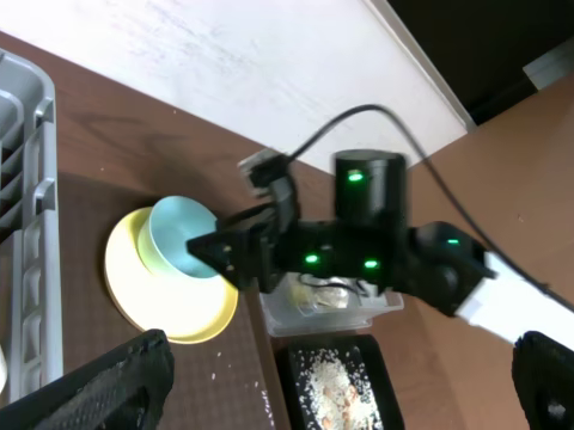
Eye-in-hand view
(1) Determine if the end effector, advanced 160 mm along its pointing direction, would still be short of the plate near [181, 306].
Solution: Yes
(2) Relative to my gripper, is the plate on the left or the right?
Solution: left
